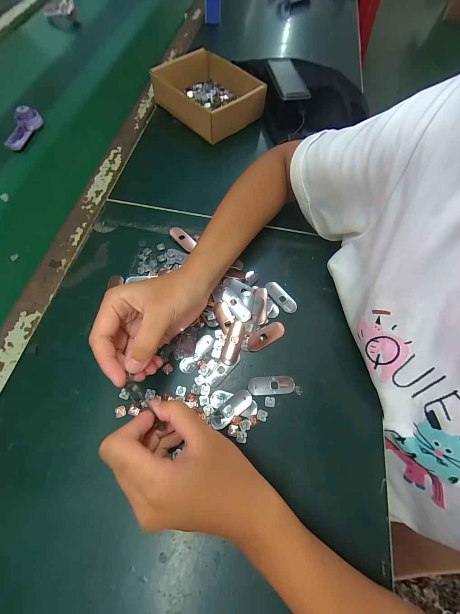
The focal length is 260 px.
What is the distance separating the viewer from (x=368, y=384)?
0.285 meters

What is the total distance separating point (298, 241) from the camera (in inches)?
14.93

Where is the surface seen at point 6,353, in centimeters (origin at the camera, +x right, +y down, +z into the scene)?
(-25.2, 5.2, 29.8)

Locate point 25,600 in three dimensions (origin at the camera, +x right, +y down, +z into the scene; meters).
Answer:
(-0.164, 0.235, 0.212)

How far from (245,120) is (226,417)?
49.0cm

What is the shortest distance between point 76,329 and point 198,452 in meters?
0.212

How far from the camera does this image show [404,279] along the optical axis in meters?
0.233

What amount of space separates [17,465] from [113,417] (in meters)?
0.092

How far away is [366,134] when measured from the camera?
24.9 centimetres

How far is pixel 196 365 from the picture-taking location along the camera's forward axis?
293 mm

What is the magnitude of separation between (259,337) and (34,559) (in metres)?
0.281

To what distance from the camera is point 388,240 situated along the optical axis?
24.7cm

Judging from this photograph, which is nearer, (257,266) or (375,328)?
(375,328)

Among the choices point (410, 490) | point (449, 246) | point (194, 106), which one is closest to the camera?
point (449, 246)

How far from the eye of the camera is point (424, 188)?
206mm

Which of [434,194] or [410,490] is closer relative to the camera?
[434,194]

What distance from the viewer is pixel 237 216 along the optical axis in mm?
296

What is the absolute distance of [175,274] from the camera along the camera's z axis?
0.253m

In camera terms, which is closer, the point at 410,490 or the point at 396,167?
the point at 396,167

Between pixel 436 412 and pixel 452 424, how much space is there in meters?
0.016

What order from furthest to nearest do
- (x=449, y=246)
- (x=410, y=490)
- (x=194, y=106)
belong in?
(x=194, y=106) → (x=410, y=490) → (x=449, y=246)

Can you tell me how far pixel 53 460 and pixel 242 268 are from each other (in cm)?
29.0

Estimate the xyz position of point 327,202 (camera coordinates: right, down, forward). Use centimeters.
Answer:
(11.6, -12.4, 31.3)
